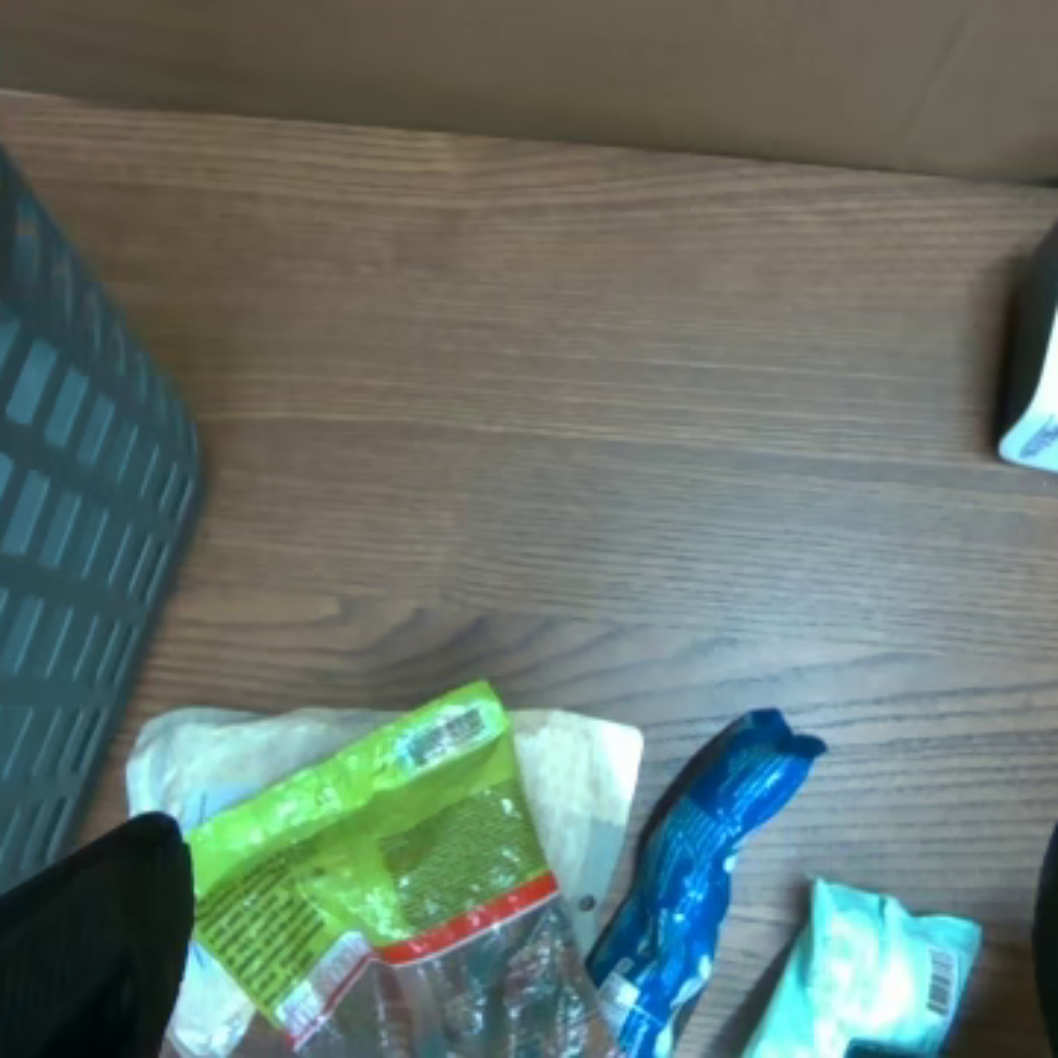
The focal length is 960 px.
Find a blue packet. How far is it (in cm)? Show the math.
Pixel: (745, 777)
Edges: (642, 854), (731, 899)
Size in pixels = sqrt((731 - 642)^2 + (899 - 854)^2) = 100 px
Physical size ≈ 4.1 cm
Depth = focal length * physical size / size in pixels = 960 * 4.1 / 100 = 39.4 cm
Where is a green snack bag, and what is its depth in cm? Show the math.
Pixel: (383, 921)
Edges: (229, 970), (544, 867)
Size in pixels = sqrt((544 - 229)^2 + (970 - 867)^2) = 331 px
Physical size ≈ 11.9 cm
Depth = focal length * physical size / size in pixels = 960 * 11.9 / 331 = 34.5 cm
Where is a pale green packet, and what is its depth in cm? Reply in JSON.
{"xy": [880, 965], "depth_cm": 39.2}
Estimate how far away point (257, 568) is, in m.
0.461
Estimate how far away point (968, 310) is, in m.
0.493
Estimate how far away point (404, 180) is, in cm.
50.9
